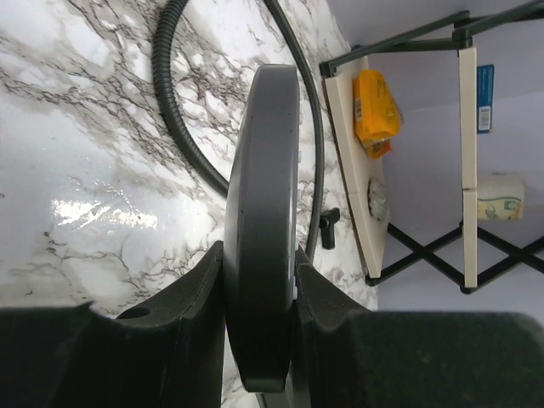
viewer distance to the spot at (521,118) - 861 mm.
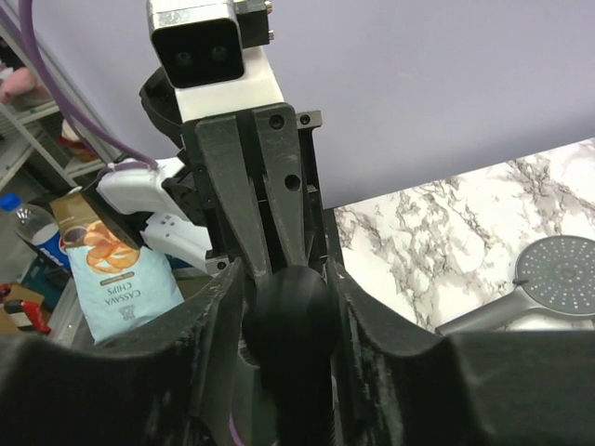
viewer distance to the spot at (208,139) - 185 mm.
